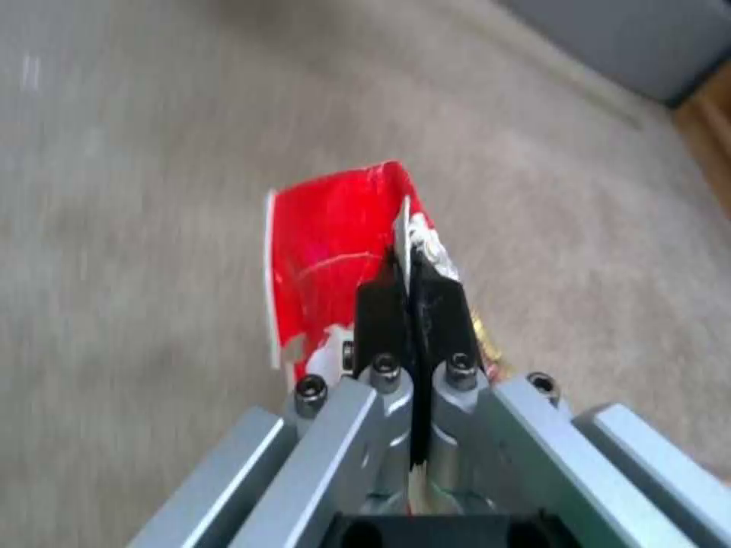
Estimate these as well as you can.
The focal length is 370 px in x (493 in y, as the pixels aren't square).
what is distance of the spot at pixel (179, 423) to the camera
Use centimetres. Maybe 22 cm.
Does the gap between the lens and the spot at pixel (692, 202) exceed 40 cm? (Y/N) Y
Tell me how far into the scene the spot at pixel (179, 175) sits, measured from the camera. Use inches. The spot at pixel (179, 175) sits about 11 in away.
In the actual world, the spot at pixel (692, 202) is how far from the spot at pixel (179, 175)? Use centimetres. About 91 cm, straight-line.
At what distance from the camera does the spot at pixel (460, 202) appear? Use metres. I'd estimate 0.42 m.
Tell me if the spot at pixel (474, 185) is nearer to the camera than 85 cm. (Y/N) Y
